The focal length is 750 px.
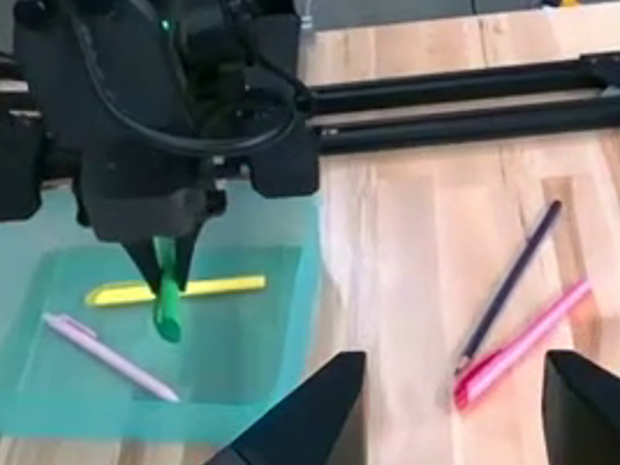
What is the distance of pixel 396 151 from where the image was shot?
665mm

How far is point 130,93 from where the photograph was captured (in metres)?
0.324

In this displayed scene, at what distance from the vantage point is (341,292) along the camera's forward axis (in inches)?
22.55

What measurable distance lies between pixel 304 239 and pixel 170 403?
0.178m

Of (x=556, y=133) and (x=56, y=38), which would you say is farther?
(x=556, y=133)

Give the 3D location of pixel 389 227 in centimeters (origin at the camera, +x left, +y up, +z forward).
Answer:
(-6.6, 0.4, 60.9)

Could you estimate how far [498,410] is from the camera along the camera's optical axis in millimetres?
484

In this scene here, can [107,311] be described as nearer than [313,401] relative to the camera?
No

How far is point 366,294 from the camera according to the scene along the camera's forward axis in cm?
56.8

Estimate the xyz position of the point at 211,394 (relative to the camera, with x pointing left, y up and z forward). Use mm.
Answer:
(67, -114, 533)

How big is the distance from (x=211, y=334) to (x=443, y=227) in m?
0.199

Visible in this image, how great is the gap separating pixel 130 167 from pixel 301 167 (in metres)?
0.087

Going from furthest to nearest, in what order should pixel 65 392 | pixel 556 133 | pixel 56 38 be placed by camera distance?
1. pixel 556 133
2. pixel 65 392
3. pixel 56 38

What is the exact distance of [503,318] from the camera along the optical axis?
1.744ft

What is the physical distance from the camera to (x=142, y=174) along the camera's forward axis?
0.358m

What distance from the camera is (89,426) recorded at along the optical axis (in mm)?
524

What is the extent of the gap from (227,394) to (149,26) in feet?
0.972
